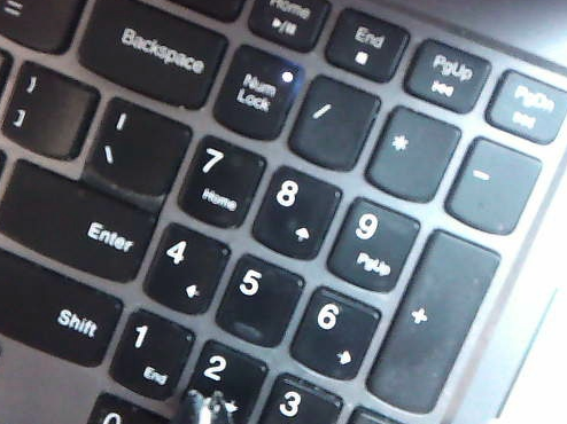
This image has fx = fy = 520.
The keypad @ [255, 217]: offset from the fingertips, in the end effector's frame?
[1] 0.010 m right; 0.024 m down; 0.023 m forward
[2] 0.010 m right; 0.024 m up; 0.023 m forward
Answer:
2
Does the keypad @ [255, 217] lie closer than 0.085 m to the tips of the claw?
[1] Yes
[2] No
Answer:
1
